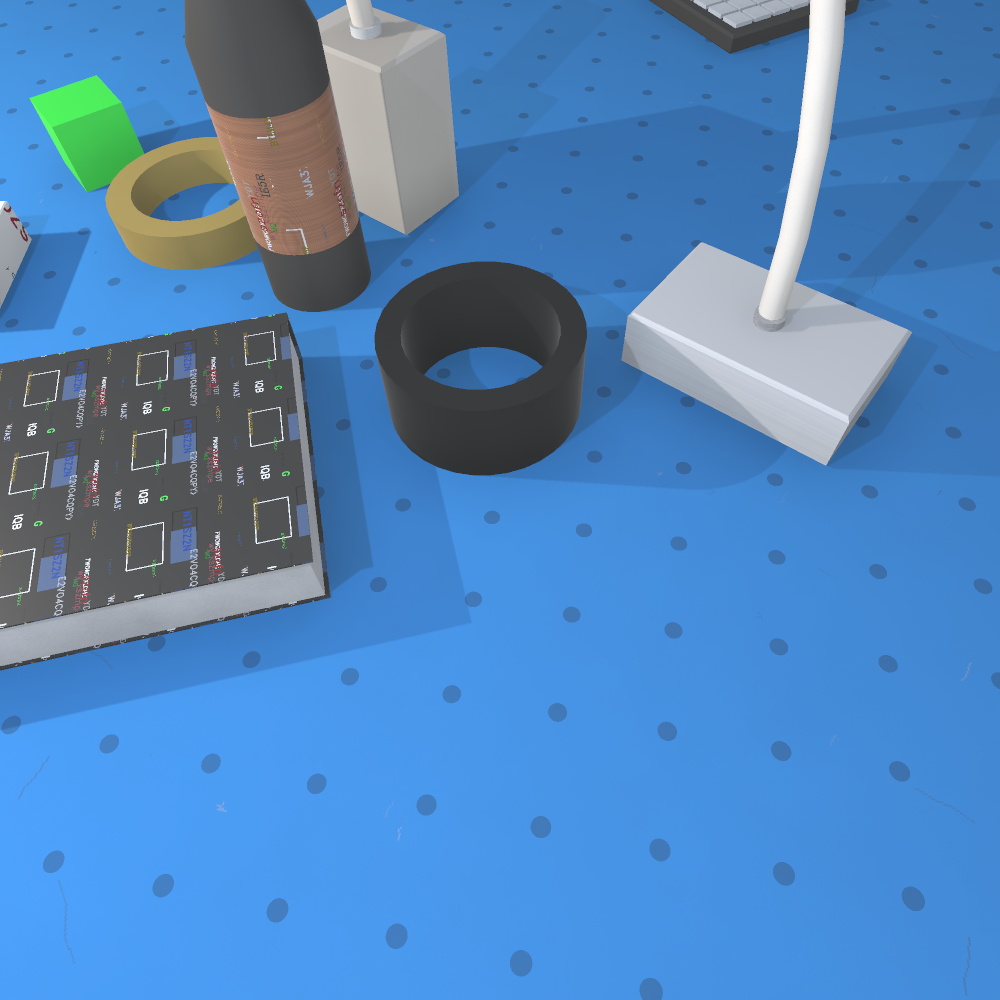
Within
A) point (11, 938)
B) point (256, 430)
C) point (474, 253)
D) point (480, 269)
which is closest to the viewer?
point (11, 938)

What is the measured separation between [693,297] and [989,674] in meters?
0.216

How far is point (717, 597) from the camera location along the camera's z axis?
1.069 feet

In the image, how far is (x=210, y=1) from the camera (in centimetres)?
31.0

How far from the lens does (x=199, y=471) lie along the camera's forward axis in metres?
0.332

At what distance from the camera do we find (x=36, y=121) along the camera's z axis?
22.25 inches

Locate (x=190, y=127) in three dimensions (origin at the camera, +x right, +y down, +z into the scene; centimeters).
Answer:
(-22.9, -27.6, 55.4)

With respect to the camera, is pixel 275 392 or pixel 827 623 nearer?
pixel 827 623

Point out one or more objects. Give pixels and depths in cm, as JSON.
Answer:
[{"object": "cube", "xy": [89, 130], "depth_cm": 48.7}]

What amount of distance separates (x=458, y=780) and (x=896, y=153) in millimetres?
498

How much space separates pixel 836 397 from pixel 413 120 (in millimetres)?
277

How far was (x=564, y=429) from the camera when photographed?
368 millimetres

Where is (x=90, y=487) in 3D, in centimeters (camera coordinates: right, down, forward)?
(-18.0, -0.5, 32.8)

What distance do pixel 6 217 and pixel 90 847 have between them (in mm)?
383

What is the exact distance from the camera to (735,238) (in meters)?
0.462

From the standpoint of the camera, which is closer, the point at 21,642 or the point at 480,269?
the point at 21,642

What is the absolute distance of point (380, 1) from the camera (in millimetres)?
661

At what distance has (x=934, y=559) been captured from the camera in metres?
0.333
